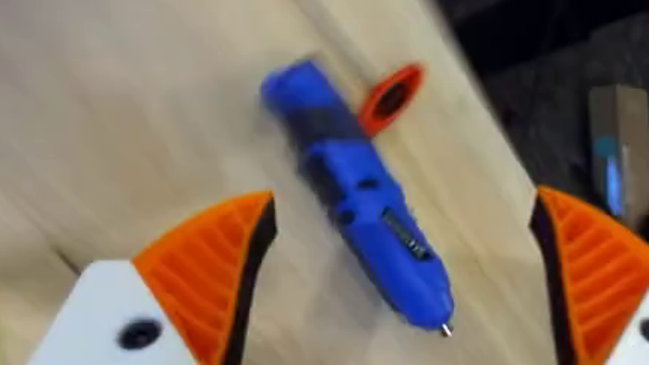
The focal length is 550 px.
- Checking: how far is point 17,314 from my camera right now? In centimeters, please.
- 28.6 centimeters.
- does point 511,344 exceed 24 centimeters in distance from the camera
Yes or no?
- Yes.
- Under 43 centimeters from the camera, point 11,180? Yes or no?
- Yes.
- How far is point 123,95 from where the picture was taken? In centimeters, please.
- 31.9 centimeters.
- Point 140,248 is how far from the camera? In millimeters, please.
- 316 millimeters.
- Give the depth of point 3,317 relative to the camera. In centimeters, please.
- 28.3 centimeters.
